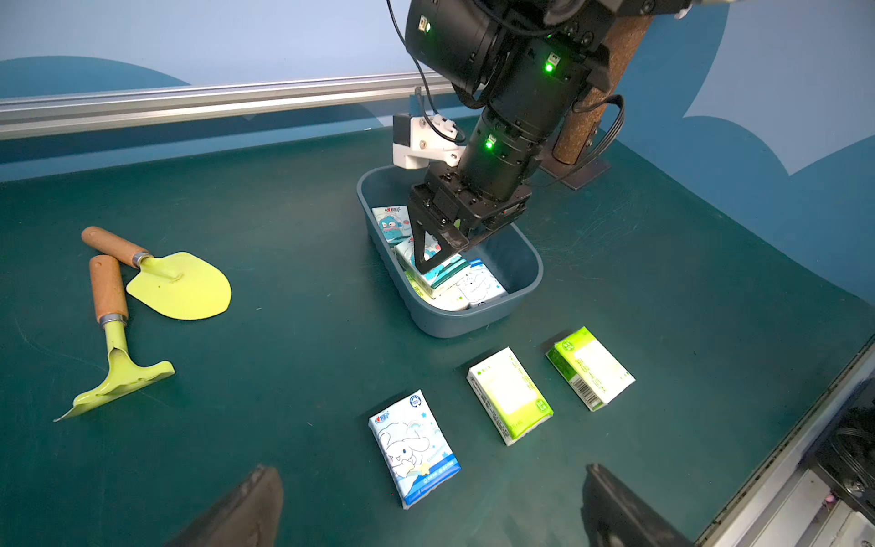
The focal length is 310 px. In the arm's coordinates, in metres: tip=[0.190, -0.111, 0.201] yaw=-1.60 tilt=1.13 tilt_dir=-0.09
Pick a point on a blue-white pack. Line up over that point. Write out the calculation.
Blue-white pack: pixel (417, 452)
Going straight down, the gripper lands at: (402, 515)
Error right in the picture ≈ 0.009 m
Error up in the picture ≈ 0.037 m
Picture right, in the arm's axes = (cos(yaw), sin(yaw)) = (cos(-1.60), sin(-1.60)) = (-0.029, -1.000)
Picture up, in the arm's axes = (-sin(yaw), cos(yaw)) = (1.000, -0.029)
Move = error right · picture right + error up · picture up = 0.009 · (-0.029, -1.000) + 0.037 · (1.000, -0.029) = (0.037, -0.010) m
New position = tip + move = (0.190, -0.111) + (0.037, -0.010) = (0.227, -0.121) m
Length of the move = √(0.037² + (-0.010)²) = 0.038 m
Lined up already (within 0.02 m)? 0.038 ≥ 0.02, so no
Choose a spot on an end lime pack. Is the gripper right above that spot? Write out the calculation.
End lime pack: pixel (594, 373)
Going straight down, the gripper lands at: (402, 515)
Error right in the picture ≈ 0.187 m
Error up in the picture ≈ 0.112 m
Picture right, in the arm's axes = (cos(yaw), sin(yaw)) = (cos(-1.60), sin(-1.60)) = (-0.029, -1.000)
Picture up, in the arm's axes = (-sin(yaw), cos(yaw)) = (1.000, -0.029)
Move = error right · picture right + error up · picture up = 0.187 · (-0.029, -1.000) + 0.112 · (1.000, -0.029) = (0.107, -0.190) m
New position = tip + move = (0.190, -0.111) + (0.107, -0.190) = (0.297, -0.301) m
Length of the move = √(0.107² + (-0.190)²) = 0.218 m
Lined up (within 0.02 m)? 0.218 ≥ 0.02, so no
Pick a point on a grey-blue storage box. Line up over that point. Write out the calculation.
Grey-blue storage box: pixel (508, 255)
Going straight down, the gripper lands at: (402, 515)
Error right in the picture ≈ 0.119 m
Error up in the picture ≈ 0.255 m
Picture right, in the arm's axes = (cos(yaw), sin(yaw)) = (cos(-1.60), sin(-1.60)) = (-0.029, -1.000)
Picture up, in the arm's axes = (-sin(yaw), cos(yaw)) = (1.000, -0.029)
Move = error right · picture right + error up · picture up = 0.119 · (-0.029, -1.000) + 0.255 · (1.000, -0.029) = (0.252, -0.126) m
New position = tip + move = (0.190, -0.111) + (0.252, -0.126) = (0.442, -0.237) m
Length of the move = √(0.252² + (-0.126)²) = 0.282 m
Lined up already (within 0.02 m)? 0.282 ≥ 0.02, so no
